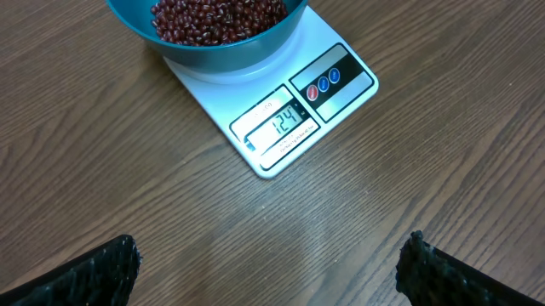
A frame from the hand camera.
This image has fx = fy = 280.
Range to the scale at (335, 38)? That's 28 cm.
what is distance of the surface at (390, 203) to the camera I'd say 26 cm.
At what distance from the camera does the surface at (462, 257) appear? Roughly 25 cm from the viewpoint.
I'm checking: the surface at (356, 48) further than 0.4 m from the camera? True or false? False.
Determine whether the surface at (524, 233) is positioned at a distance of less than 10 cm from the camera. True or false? False.
